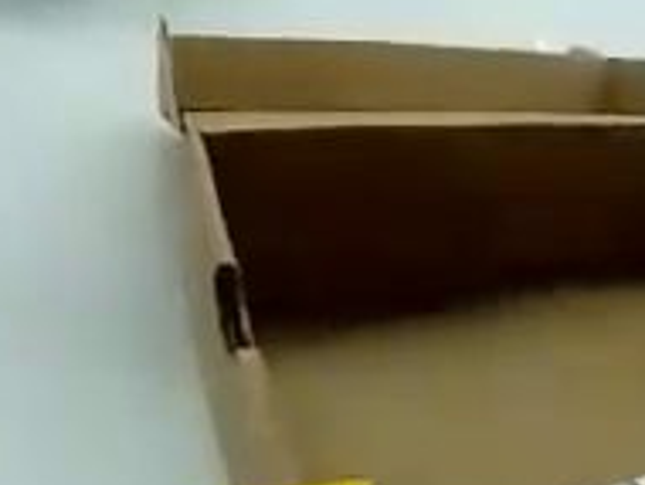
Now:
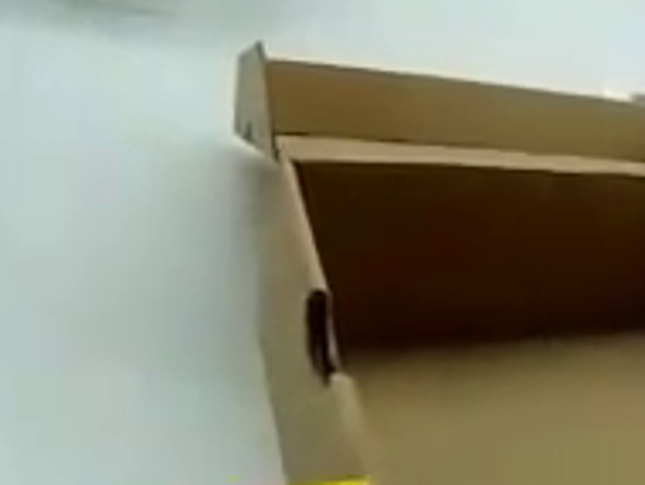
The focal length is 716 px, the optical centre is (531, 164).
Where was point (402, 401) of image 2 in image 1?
[334, 371]
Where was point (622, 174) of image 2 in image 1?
[546, 125]
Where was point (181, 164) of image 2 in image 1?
[109, 149]
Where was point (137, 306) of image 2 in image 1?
[70, 297]
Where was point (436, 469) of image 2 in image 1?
[374, 439]
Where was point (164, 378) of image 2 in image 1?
[99, 366]
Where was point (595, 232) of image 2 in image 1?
[524, 186]
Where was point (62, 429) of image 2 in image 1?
[3, 426]
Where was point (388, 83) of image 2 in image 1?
[312, 51]
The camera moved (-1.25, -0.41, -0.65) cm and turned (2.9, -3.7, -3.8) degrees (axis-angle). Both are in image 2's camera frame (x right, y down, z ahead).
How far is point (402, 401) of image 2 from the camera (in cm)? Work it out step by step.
Same point in image 1: (334, 371)
Lens distortion: too large to triangulate
Depth ≈ 26.2 cm
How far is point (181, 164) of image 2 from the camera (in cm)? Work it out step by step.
Same point in image 1: (109, 149)
Lens distortion: too large to triangulate
Depth ≈ 34.7 cm
